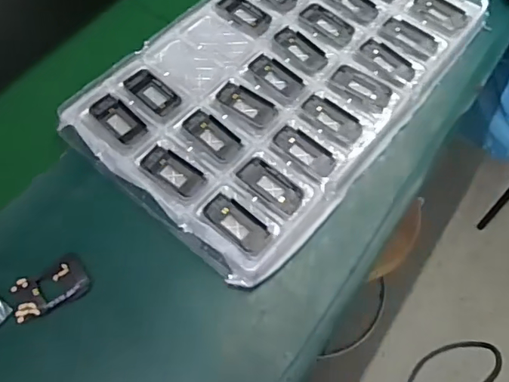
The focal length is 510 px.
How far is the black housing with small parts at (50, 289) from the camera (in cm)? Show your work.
Edges: (12, 307), (87, 271)
Actual size ≈ 8.2 cm
Apparent size = √((87 - 12)² + (307 - 271)²) = 83 px
Depth = focal length × actual size / apparent size = 510 × 8.2 / 83 = 50.4 cm
